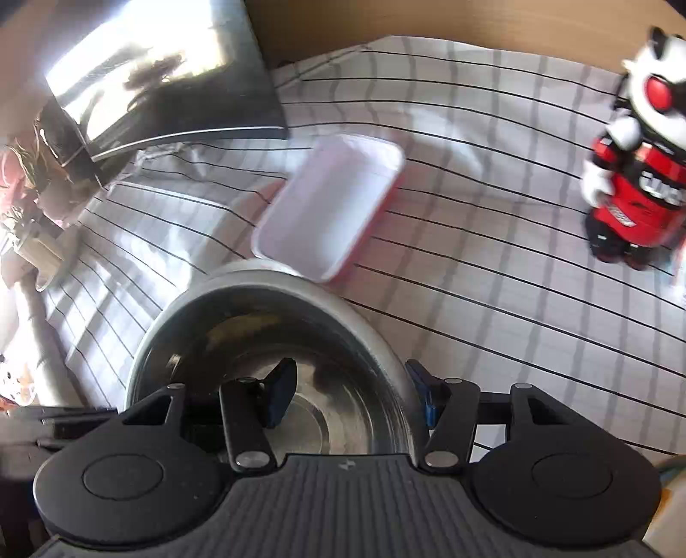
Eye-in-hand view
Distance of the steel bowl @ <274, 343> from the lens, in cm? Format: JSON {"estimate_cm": 14.5}
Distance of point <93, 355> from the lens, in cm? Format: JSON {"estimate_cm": 37.4}
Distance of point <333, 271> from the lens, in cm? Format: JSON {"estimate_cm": 30.0}
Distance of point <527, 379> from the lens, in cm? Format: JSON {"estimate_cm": 23.2}
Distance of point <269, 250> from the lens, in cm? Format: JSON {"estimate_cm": 34.2}
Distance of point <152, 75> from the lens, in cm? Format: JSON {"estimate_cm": 32.9}
